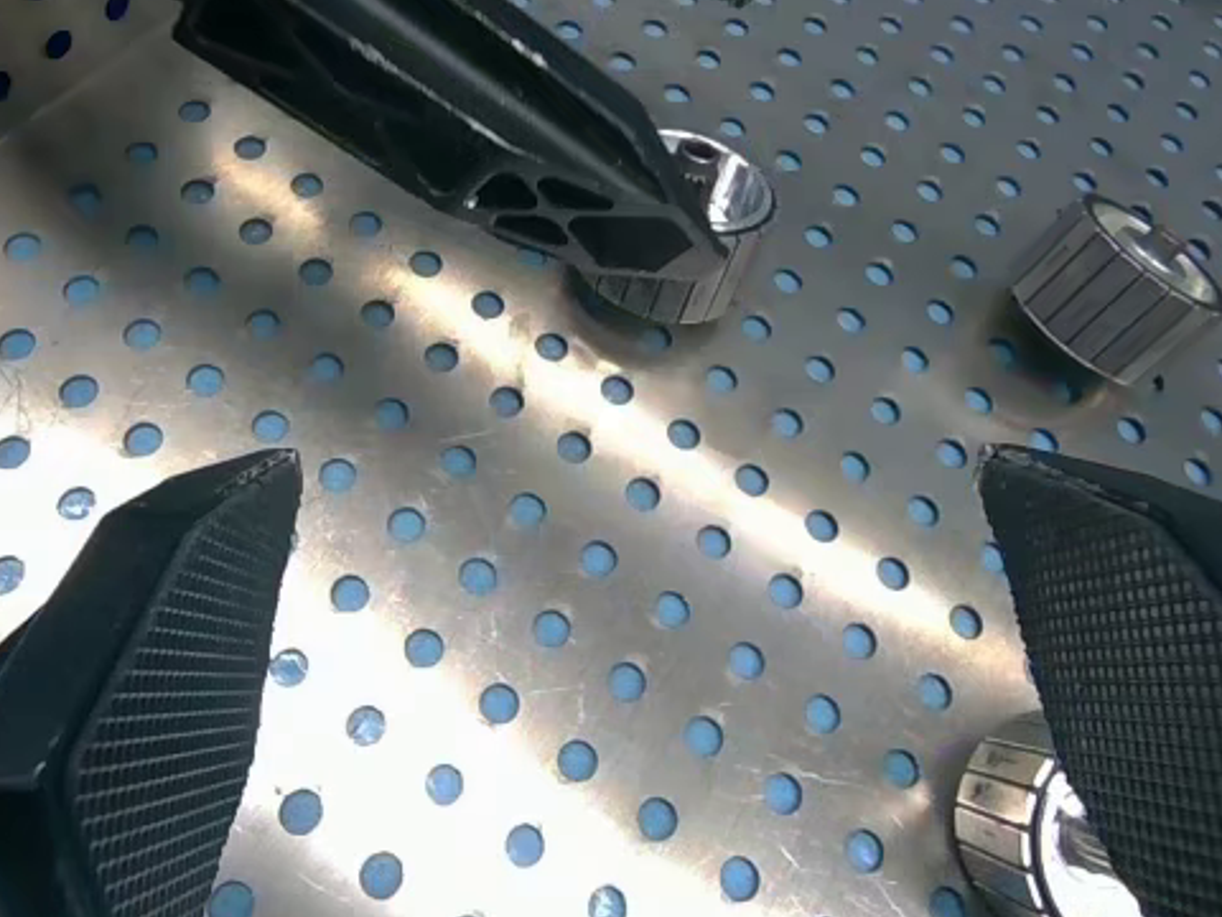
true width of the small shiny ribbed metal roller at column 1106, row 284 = 3.2 cm
